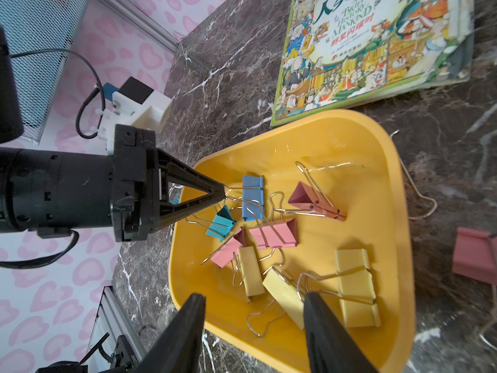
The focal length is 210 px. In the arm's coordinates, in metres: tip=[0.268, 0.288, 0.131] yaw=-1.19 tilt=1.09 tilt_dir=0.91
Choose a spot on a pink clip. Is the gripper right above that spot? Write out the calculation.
Pink clip: at (285, 227)
Spot straight below the gripper: (341, 297)
Gap right in the image ≈ -0.047 m
Gap up in the image ≈ 0.058 m
Image right, in the arm's axes = (cos(yaw), sin(yaw)) = (cos(-1.19), sin(-1.19)) = (0.372, -0.928)
Image up, in the arm's axes = (-sin(yaw), cos(yaw)) = (0.928, 0.372)
Move = gap right × image right + gap up × image up = -0.047 × (0.372, -0.928) + 0.058 × (0.928, 0.372) = (0.036, 0.065) m
Goal = tip + move = (0.268, 0.288) + (0.036, 0.065) = (0.304, 0.353) m
Distance to move = √(0.036² + 0.065²) = 0.074 m
Lined up (within 0.02 m)? 0.074 ≥ 0.02, so no
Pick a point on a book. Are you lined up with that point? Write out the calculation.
Book: at (369, 49)
Spot straight below the gripper: (341, 297)
Gap right in the image ≈ 0.059 m
Gap up in the image ≈ 0.205 m
Image right, in the arm's axes = (cos(yaw), sin(yaw)) = (cos(-1.19), sin(-1.19)) = (0.372, -0.928)
Image up, in the arm's axes = (-sin(yaw), cos(yaw)) = (0.928, 0.372)
Move = gap right × image right + gap up × image up = 0.059 × (0.372, -0.928) + 0.205 × (0.928, 0.372) = (0.212, 0.022) m
Goal = tip + move = (0.268, 0.288) + (0.212, 0.022) = (0.480, 0.310) m
Distance to move = √(0.212² + 0.022²) = 0.213 m
Lined up (within 0.02 m)? 0.213 ≥ 0.02, so no
